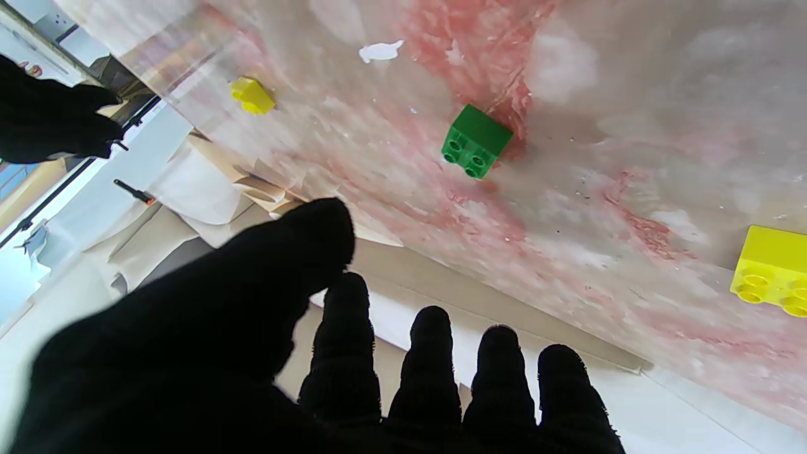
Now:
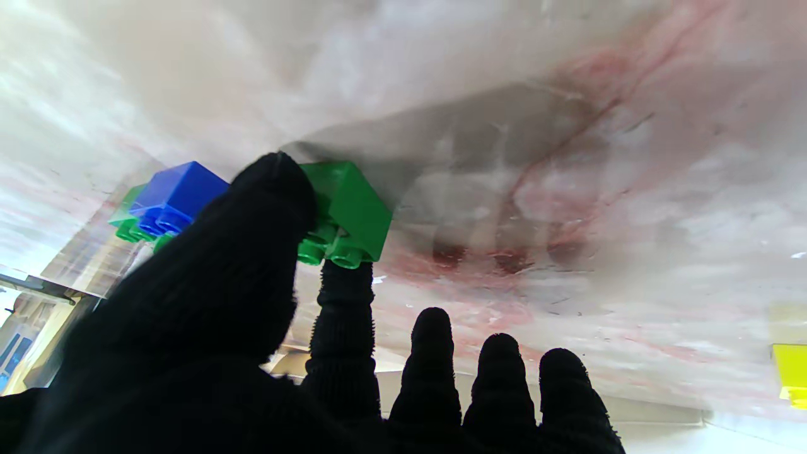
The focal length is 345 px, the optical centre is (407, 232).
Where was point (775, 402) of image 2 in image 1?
[720, 358]
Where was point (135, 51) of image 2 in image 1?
out of view
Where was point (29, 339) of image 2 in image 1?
hidden
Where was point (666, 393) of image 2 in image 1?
[618, 324]
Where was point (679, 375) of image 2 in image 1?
[639, 286]
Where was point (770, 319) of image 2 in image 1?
[764, 167]
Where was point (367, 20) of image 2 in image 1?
out of view
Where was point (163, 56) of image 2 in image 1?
out of view
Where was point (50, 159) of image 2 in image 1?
out of view
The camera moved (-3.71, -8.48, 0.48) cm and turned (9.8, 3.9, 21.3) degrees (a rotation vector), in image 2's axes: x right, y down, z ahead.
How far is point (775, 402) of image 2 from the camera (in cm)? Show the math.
In image 1: (720, 358)
Lens distortion: too large to triangulate
Estimated depth ≈ 27.0 cm
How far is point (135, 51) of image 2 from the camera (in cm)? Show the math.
In image 1: out of view, so can't triangulate
Estimated depth ≈ 8.4 cm
